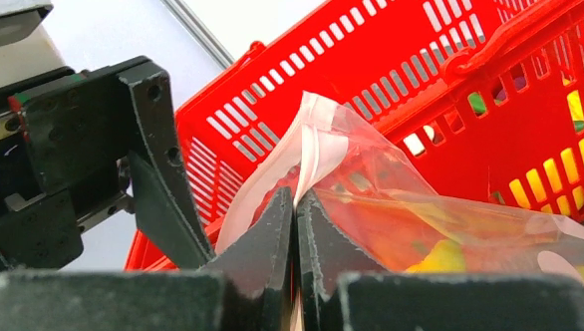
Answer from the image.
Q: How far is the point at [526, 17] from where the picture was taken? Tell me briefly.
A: From the viewpoint of this photo, the point at [526, 17] is 24.5 centimetres away.
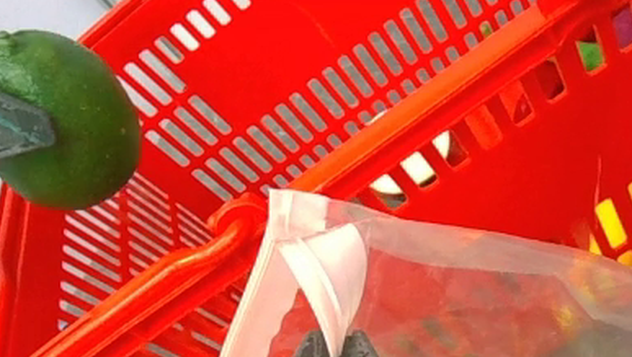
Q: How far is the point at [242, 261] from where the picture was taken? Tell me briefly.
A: From the viewpoint of this photo, the point at [242, 261] is 26.6 centimetres away.
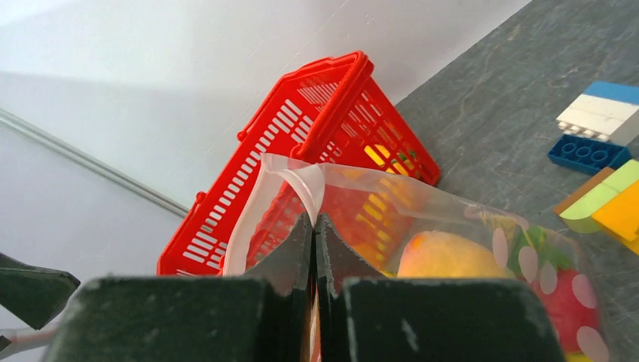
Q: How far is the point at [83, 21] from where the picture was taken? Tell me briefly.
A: From the viewpoint of this photo, the point at [83, 21] is 70.3 centimetres away.
